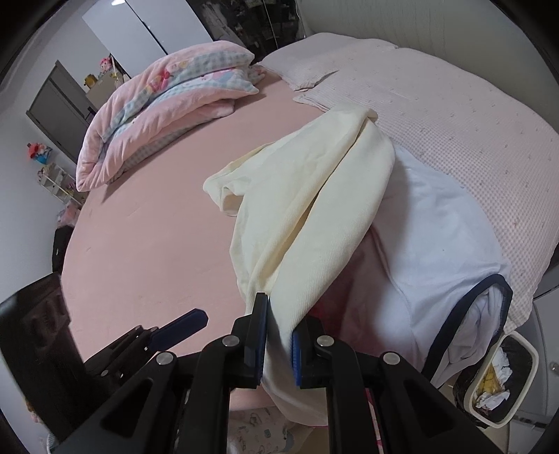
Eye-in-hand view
Operator: Relative to point (449, 271), how far back does point (195, 217) sit? A rough figure will do.
Robot: about 29 cm
Operator: Please report the distance between the lens and point (360, 302). A rough figure will do.
Robot: about 15 cm
Operator: I need to know: is point (319, 251) nearer the camera than point (339, 346) is? Return a boolean.
Robot: false
